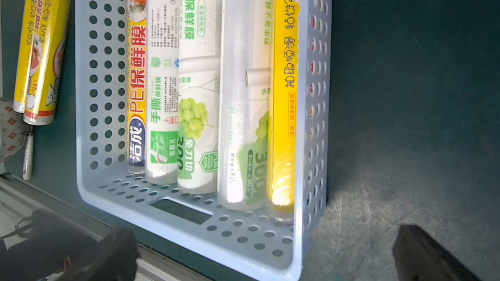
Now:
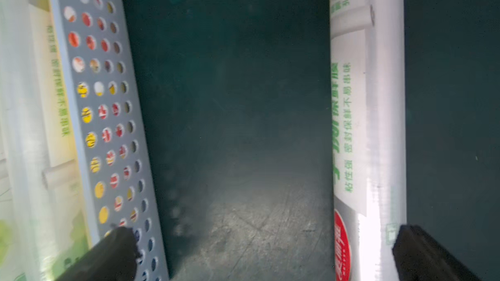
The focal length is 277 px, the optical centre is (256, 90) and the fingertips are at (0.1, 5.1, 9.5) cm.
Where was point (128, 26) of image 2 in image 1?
out of view
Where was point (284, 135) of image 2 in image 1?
out of view
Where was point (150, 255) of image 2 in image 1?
[319, 175]
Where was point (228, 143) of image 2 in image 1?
[420, 89]
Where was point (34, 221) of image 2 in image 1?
[233, 109]
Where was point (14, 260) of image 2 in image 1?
[207, 137]
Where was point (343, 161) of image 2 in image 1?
out of view
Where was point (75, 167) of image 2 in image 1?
[269, 74]
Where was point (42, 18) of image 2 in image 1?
out of view
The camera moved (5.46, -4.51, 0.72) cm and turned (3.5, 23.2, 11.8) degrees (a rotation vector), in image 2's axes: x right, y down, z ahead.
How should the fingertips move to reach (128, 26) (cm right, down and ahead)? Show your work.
Same point in image 1: out of view, so can't triangulate
Depth by eye ≈ 23.9 cm
Right of the camera ≈ -11.1 cm
Down from the camera ≈ -5.1 cm
From the fingertips = (right, down, depth) - fingertips = (-11.1, -5.1, 23.9) - (0.1, 5.1, 9.5) = (-11.2, -10.2, 14.4) cm
Between the fingers? no
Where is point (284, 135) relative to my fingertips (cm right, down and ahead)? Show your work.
Same point in image 1: out of view, so can't triangulate
Depth by eye ≈ 23.0 cm
Right of the camera ≈ 2.3 cm
Down from the camera ≈ 3.5 cm
From the fingertips = (right, down, depth) - fingertips = (2.3, 3.5, 23.0) - (0.1, 5.1, 9.5) = (2.2, -1.6, 13.5) cm
Between the fingers? no
